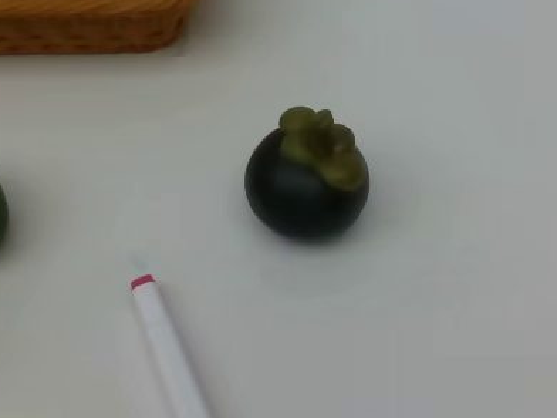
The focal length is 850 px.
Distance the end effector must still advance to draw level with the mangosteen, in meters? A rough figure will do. That'd be 0.27 m.
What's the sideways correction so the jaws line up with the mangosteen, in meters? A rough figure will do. Looks like 0.02 m to the right.
